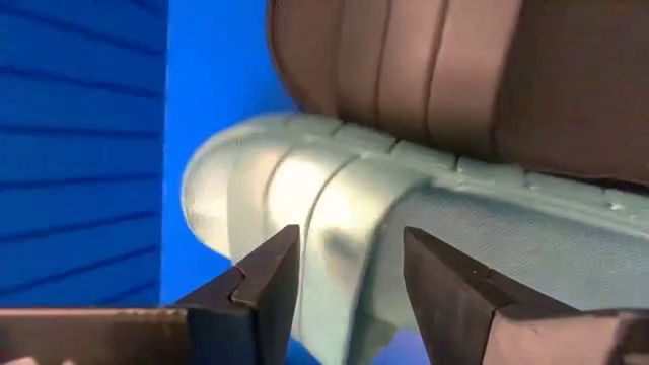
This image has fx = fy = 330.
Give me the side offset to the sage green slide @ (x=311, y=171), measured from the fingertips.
left by 1.6 centimetres
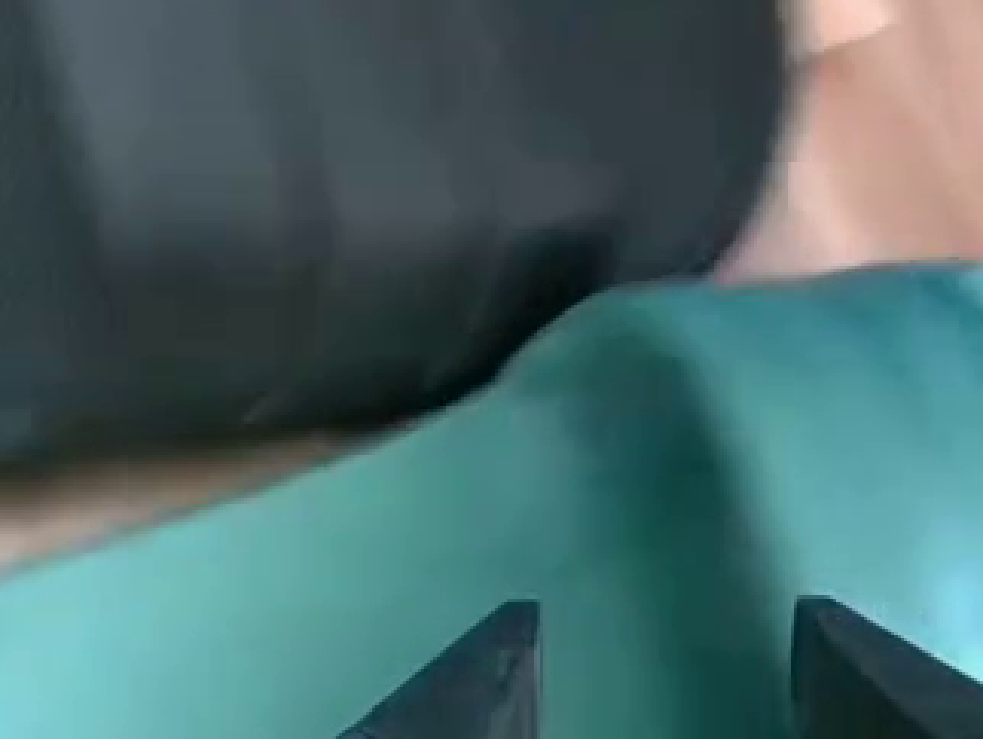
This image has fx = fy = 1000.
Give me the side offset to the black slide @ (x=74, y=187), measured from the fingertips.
left by 8.0 centimetres
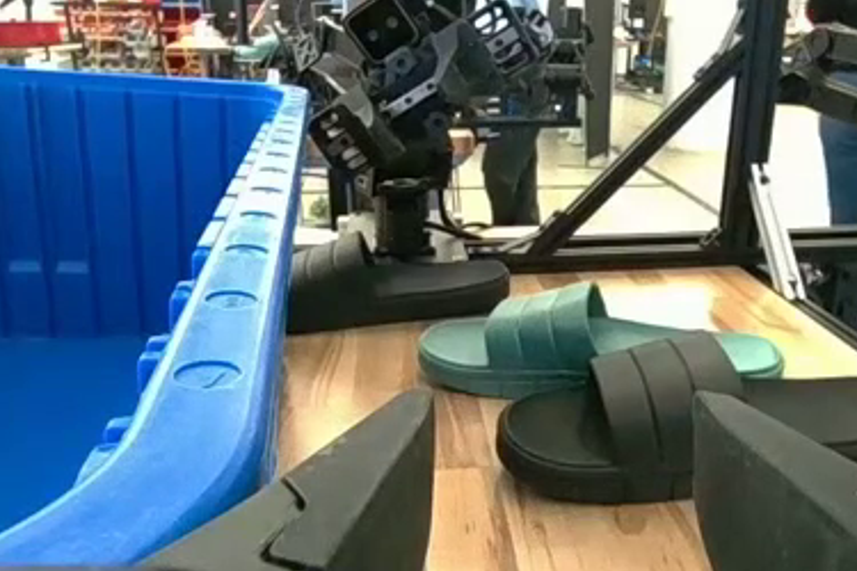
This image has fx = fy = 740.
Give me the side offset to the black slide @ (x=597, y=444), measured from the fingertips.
right by 3.9 centimetres
